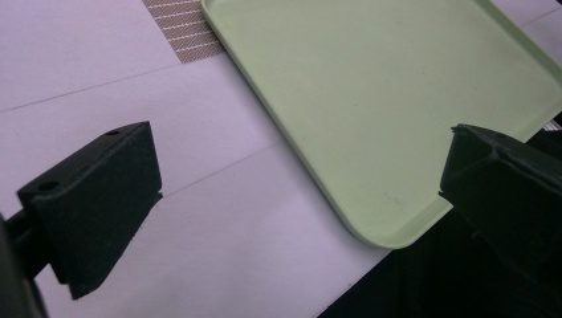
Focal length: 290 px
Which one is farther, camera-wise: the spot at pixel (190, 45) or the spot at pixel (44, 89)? The spot at pixel (190, 45)
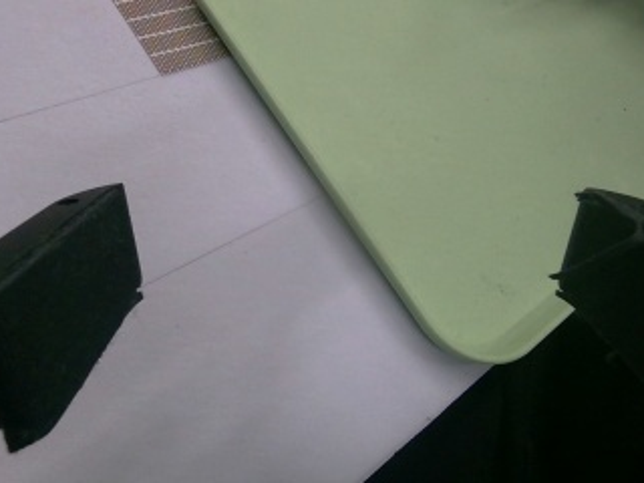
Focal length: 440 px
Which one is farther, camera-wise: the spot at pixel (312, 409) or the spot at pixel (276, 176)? The spot at pixel (276, 176)
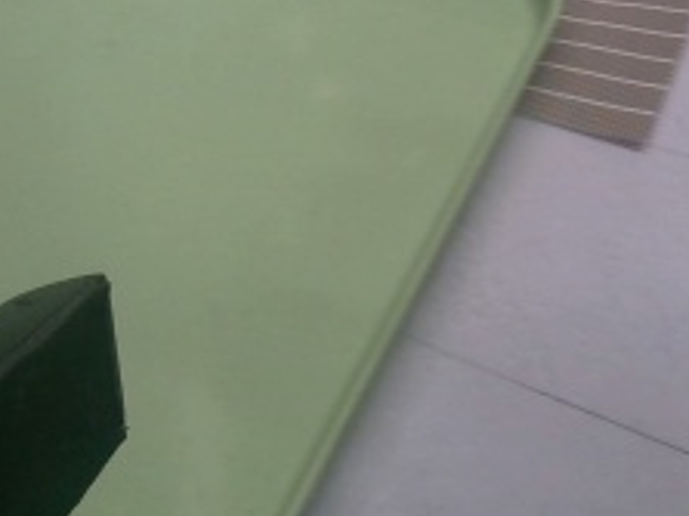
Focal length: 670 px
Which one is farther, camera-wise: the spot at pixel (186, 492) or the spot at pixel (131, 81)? The spot at pixel (131, 81)
